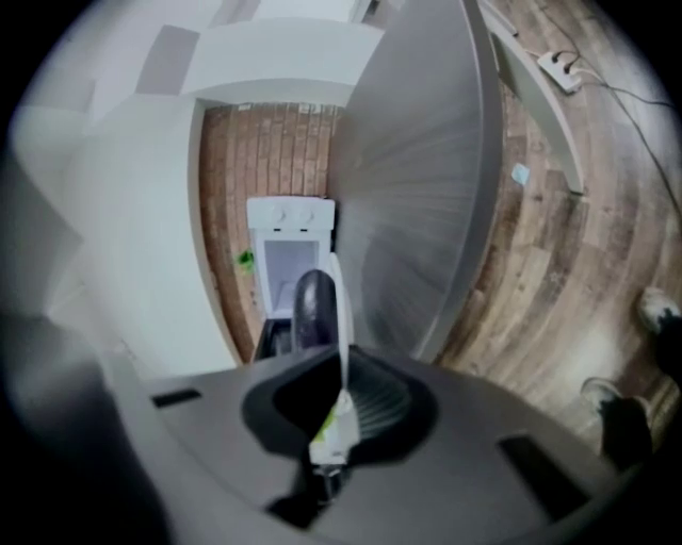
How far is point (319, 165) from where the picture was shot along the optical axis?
722 mm

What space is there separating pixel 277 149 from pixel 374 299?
33.30 inches

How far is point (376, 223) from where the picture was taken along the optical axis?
21.3cm

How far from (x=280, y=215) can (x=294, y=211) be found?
3.9cm

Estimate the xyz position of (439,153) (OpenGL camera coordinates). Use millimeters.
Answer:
(72, 86, -95)

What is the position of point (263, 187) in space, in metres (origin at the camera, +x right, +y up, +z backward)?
(-0.403, 0.405, -0.711)

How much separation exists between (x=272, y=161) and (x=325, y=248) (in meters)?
0.571

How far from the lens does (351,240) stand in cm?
33.8

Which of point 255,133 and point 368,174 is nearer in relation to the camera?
point 368,174

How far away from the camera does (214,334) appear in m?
0.835

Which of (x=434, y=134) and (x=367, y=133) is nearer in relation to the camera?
(x=434, y=134)

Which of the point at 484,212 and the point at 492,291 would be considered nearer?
the point at 484,212

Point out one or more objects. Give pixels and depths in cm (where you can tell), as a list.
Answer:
- plate (343,319)
- white microwave (290,244)
- eggplant (312,309): 12.2 cm

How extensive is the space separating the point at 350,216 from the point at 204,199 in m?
0.857

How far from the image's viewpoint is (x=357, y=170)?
0.291 metres

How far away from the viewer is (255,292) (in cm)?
91.8

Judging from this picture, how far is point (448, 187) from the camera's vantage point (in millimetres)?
94

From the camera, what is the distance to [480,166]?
0.220ft
